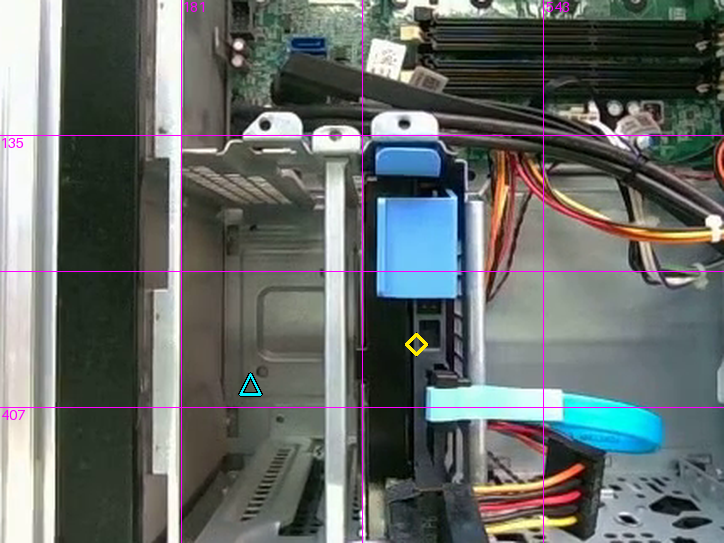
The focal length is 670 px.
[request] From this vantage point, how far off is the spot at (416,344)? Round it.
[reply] about 18 centimeters
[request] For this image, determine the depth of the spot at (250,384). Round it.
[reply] about 32 centimeters
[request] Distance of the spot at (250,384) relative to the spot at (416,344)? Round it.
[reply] about 17 centimeters
